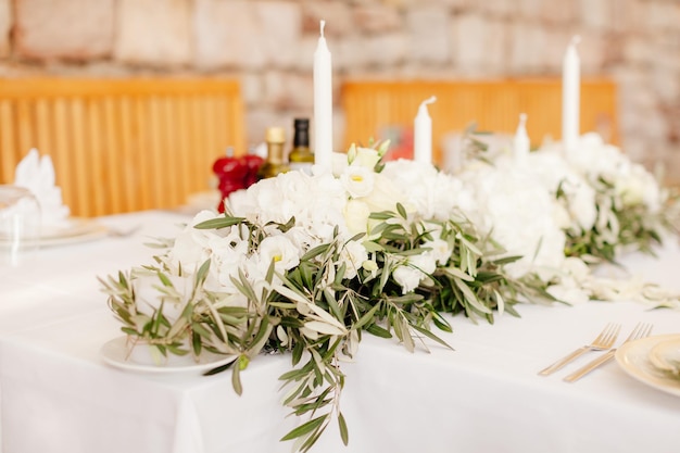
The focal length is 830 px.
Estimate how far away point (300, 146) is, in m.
1.42
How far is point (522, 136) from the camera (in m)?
1.53
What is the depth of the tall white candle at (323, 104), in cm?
108.1
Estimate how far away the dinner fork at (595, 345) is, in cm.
94.0
